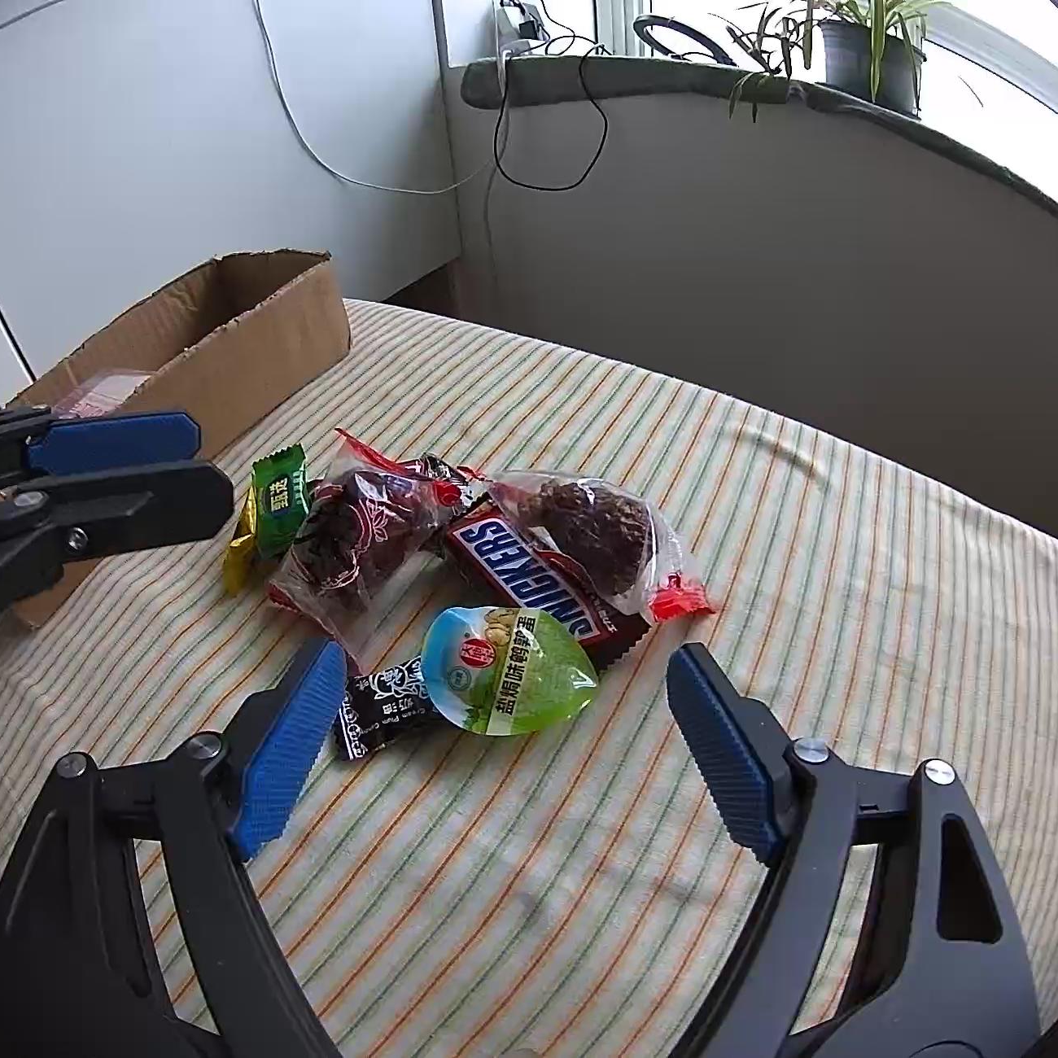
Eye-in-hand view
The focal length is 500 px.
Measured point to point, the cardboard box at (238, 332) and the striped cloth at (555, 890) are 0.260m apart.
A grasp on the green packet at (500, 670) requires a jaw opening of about 0.051m.
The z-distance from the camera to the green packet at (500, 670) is 0.136m.
